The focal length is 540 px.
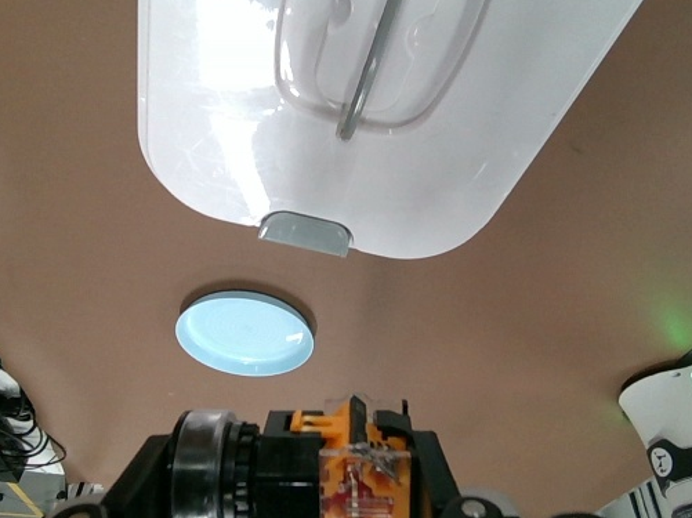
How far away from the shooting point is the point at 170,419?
94.1cm

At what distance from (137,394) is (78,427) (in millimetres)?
208

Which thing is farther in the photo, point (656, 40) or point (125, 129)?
point (125, 129)

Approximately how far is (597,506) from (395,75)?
122.8 cm

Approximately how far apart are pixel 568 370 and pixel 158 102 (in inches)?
26.99

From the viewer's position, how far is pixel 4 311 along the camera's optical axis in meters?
0.711

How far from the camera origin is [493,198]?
34.8 centimetres

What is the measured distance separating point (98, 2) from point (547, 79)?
1.115 ft

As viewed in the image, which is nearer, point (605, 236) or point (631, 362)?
point (605, 236)

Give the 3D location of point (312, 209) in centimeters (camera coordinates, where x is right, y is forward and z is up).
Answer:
(-2.2, 35.8, 3.3)

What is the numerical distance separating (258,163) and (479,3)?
15.3 centimetres

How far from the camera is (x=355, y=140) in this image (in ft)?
1.043

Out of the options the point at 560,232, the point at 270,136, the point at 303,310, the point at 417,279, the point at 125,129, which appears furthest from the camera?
the point at 303,310

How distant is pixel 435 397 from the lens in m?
0.848

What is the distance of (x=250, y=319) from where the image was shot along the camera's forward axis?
0.697m

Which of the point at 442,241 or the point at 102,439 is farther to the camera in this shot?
the point at 102,439

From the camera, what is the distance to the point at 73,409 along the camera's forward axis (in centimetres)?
92.6

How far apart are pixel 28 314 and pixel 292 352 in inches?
14.45

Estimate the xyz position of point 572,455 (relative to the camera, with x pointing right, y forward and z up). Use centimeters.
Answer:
(41.7, 99.6, -36.2)

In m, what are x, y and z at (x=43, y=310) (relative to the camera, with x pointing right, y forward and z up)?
(-0.410, 0.706, -0.069)

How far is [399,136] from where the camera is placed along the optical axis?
1.036 feet

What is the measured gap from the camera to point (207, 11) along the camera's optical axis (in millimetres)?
265

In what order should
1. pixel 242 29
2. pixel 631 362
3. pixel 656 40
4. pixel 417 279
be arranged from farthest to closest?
pixel 631 362 → pixel 417 279 → pixel 656 40 → pixel 242 29
